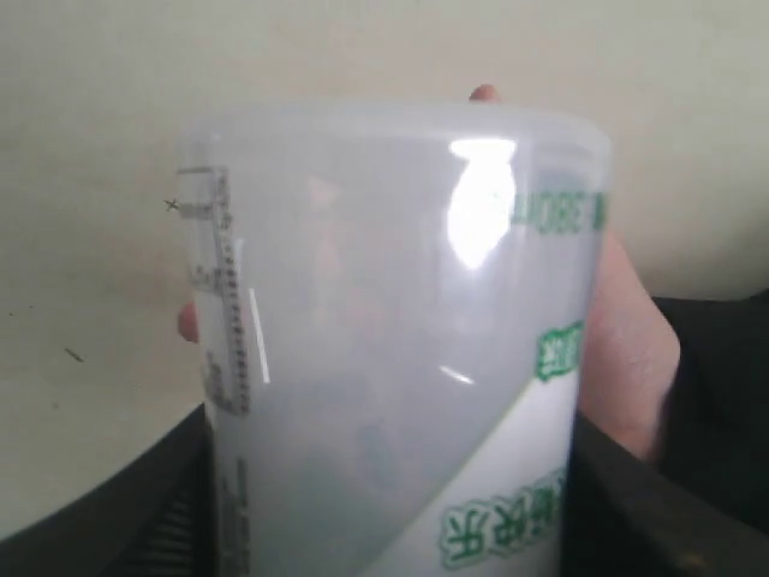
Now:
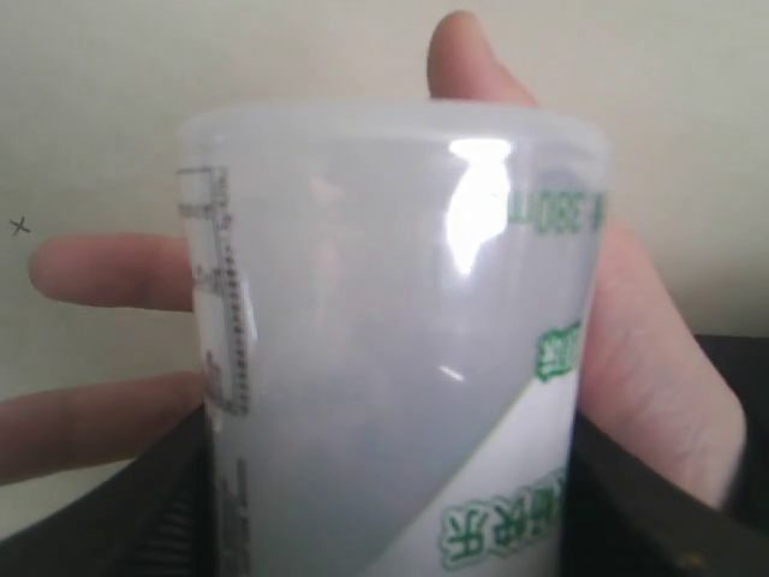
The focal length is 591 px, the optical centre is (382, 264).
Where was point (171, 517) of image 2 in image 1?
on the gripper
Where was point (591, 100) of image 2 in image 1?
[588, 138]
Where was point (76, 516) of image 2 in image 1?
on the gripper
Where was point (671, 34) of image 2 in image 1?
[643, 97]
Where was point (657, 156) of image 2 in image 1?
[631, 178]
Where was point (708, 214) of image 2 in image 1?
[664, 219]
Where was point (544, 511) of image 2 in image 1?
on the gripper
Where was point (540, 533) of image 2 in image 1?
on the gripper
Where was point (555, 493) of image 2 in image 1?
on the gripper
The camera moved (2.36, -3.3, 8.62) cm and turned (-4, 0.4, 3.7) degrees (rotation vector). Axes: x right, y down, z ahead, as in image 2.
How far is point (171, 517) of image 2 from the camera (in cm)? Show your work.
In image 1: it moves with the camera, so can't triangulate
Estimated depth ≈ 7.7 cm
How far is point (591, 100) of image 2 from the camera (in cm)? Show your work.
In image 1: (588, 138)
Lens distortion: small
With the camera's turn undone = (588, 138) rotated by (4, -0.4, -3.7) degrees = (577, 81)
Parallax in y = 81 - 100 = -19 px
Pixels from centre = 81 - 264 = -183 px
Depth = (focal length · move down - pixels from centre · move ahead) / parallax = (591 · (-3.3) - (-183) · 8.62) / (-19) = (-1950.3 - (-1577.46)) / (-19) = -372.84 / (-19) = 19.6 cm
